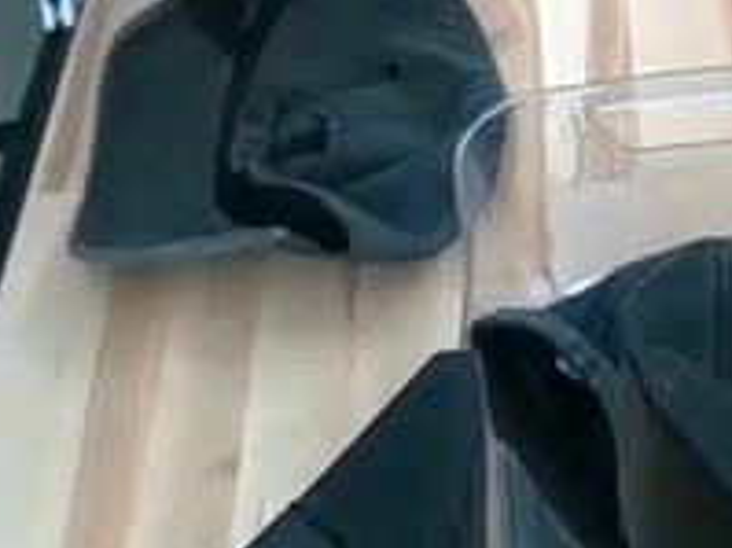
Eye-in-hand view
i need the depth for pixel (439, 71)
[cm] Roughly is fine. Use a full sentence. Looking through the camera, pixel (439, 71) is about 56 centimeters away.
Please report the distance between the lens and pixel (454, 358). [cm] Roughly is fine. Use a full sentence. Pixel (454, 358) has a depth from the camera of 10 centimeters.
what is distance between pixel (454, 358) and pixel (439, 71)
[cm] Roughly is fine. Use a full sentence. Pixel (454, 358) and pixel (439, 71) sit about 47 centimeters from each other.
